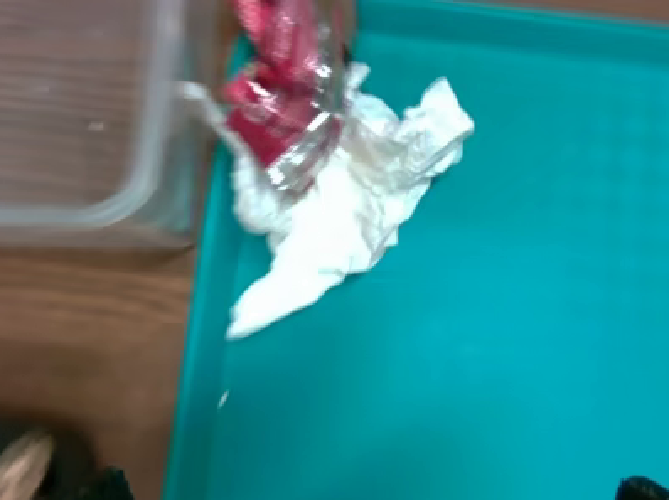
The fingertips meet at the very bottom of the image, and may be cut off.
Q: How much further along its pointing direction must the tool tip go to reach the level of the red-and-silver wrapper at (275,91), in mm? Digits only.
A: 173
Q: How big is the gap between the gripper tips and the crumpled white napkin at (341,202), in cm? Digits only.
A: 16.7
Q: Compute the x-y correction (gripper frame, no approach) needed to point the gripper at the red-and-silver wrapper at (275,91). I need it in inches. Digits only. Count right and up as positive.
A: (-1.6, 2.0)
